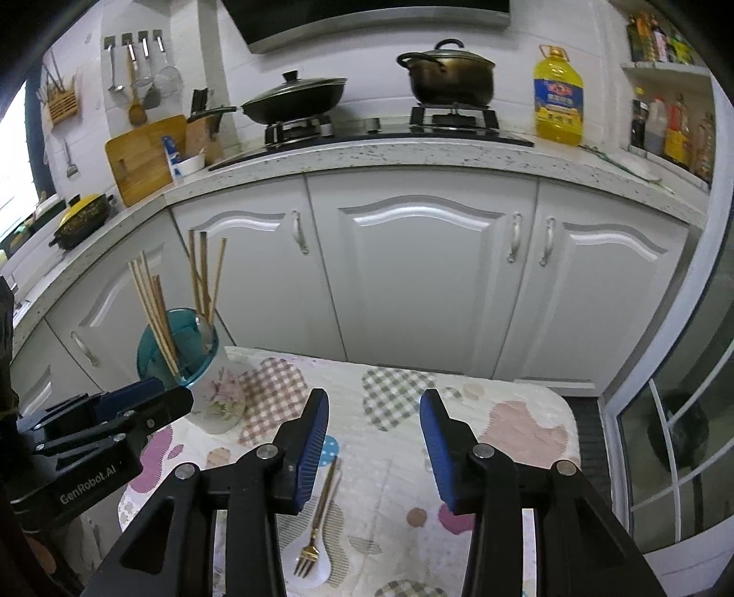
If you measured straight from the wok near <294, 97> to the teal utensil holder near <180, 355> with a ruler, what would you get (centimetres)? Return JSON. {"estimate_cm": 66.8}
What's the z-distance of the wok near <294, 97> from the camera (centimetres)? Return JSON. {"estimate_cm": 53.2}
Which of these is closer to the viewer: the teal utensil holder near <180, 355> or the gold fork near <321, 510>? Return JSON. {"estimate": "gold fork"}
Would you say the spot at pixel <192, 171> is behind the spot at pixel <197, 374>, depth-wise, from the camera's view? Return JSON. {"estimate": true}
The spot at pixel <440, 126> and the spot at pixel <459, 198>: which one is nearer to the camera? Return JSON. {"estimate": "spot at pixel <459, 198>"}
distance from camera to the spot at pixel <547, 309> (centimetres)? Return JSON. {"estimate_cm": 56.9}
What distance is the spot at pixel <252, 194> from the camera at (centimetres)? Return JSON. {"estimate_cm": 53.9}
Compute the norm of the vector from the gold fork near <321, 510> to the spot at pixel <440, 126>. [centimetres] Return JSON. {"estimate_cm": 78.5}
